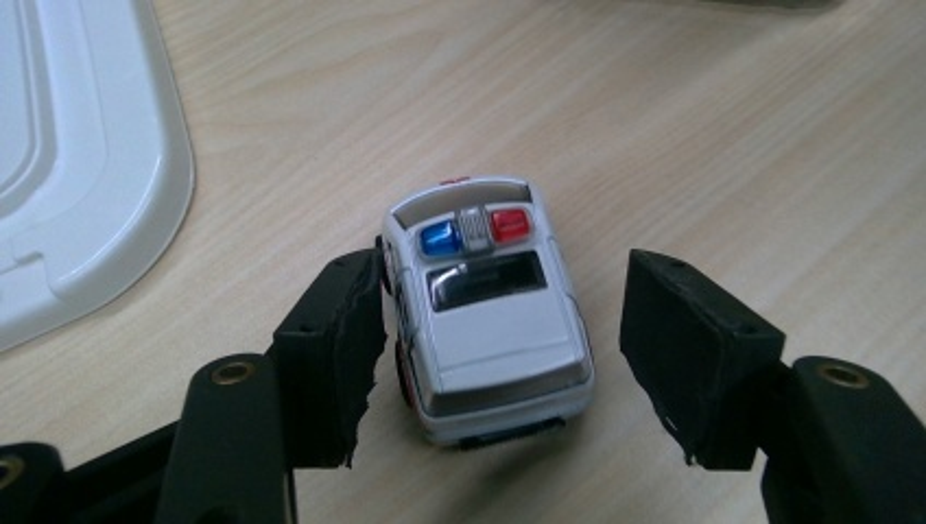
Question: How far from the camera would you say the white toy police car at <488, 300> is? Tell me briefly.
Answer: Roughly 102 mm from the viewpoint.

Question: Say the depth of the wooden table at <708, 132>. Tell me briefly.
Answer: The wooden table at <708, 132> sits about 145 mm away.

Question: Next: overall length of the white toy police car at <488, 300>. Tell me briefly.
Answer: around 56 mm

